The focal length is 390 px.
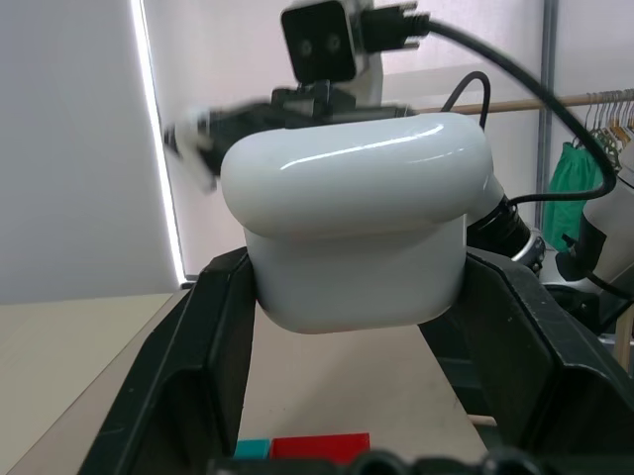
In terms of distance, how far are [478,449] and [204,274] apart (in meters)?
0.297

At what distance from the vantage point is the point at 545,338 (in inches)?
2.41

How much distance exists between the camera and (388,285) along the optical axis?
8.8cm

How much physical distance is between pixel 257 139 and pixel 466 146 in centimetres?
4.1

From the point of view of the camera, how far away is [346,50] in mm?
196

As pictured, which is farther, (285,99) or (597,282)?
(597,282)

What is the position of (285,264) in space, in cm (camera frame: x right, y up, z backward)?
(-0.7, -0.6, -8.7)

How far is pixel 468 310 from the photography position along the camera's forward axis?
0.300 feet

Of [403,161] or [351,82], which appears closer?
[403,161]

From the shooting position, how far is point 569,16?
37.32 inches

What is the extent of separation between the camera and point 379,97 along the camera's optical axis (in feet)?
0.727

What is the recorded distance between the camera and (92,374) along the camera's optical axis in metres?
0.458

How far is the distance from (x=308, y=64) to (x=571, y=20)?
107.3 cm

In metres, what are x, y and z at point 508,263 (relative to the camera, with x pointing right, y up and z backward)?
(0.041, -0.005, -0.083)

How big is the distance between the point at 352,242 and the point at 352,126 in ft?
0.081

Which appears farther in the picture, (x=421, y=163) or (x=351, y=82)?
(x=351, y=82)

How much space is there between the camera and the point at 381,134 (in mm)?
75

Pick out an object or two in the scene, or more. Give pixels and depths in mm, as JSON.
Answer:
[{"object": "case", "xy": [356, 228], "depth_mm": 79}]
